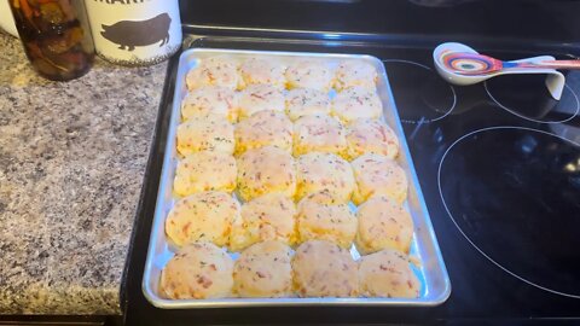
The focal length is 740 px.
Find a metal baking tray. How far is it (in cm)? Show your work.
Position in the image: (413, 203)
Edges: (162, 174), (435, 237)
Size in the image = sqrt((435 - 162)^2 + (237 - 174)^2) = 280 px
Physical size: about 34.5 cm
Depth = focal length * physical size / size in the image = 740 * 34.5 / 280 = 91.2 cm
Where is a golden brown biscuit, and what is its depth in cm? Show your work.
Position in the image: (197, 273)
Edges: (160, 281), (232, 265)
Size in the image = sqrt((232 - 160)^2 + (281 - 265)^2) = 74 px
Physical size: about 8.5 cm
Depth = focal length * physical size / size in the image = 740 * 8.5 / 74 = 85.0 cm
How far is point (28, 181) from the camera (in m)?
0.890
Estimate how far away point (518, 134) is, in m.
1.106
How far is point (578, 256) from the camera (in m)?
0.942
